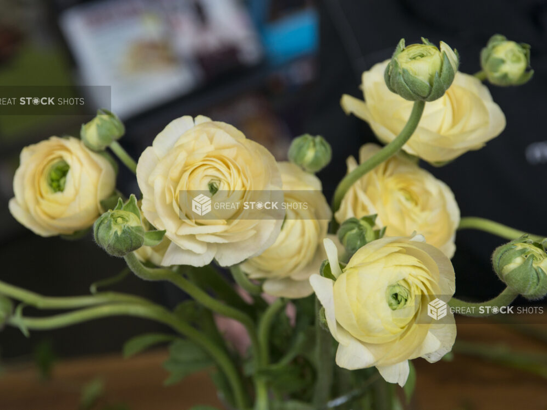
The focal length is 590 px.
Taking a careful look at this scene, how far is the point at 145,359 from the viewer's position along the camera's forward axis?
569 millimetres

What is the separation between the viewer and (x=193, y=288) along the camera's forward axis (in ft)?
0.84

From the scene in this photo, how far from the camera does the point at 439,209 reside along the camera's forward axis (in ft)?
0.84

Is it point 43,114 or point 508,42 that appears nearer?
point 508,42

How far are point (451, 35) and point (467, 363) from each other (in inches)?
14.8

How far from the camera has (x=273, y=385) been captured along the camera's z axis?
28 centimetres

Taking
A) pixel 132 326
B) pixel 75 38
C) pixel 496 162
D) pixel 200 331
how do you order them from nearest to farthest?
pixel 200 331 → pixel 496 162 → pixel 75 38 → pixel 132 326

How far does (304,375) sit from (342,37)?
0.53 metres

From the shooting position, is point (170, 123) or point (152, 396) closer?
point (170, 123)

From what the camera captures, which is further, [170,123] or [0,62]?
[0,62]

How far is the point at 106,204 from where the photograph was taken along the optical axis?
9.9 inches

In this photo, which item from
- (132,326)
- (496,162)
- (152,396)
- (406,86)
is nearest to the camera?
(406,86)

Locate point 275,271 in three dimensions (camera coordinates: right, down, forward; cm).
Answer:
(0, 3, 24)

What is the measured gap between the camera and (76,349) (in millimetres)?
1364

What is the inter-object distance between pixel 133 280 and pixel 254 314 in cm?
91

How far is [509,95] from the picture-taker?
2.11ft

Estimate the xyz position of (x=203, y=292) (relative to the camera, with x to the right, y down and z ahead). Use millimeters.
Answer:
(-31, 39, 266)

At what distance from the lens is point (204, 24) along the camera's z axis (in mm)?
1012

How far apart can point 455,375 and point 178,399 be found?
0.79 feet

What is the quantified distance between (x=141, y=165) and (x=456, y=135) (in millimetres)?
127

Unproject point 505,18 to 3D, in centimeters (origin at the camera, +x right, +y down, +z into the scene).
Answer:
(26, -21, 66)

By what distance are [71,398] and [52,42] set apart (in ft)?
4.14

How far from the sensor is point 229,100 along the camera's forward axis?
1065 mm
